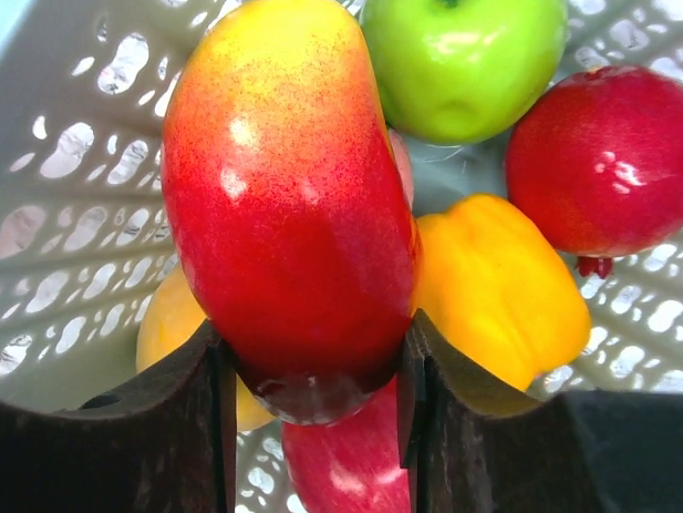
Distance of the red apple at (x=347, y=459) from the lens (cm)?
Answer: 14.9 centimetres.
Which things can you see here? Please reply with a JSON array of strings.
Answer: ["mango", "green apple", "pomegranate", "yellow pepper", "dark red fruit", "yellow-orange fruit", "basket", "black gripper fingers"]
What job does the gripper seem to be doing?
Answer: Picking up or placing produce
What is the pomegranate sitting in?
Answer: A pale basket with holes
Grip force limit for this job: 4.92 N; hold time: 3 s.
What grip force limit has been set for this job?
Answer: The grip force limit is 4.92 N.
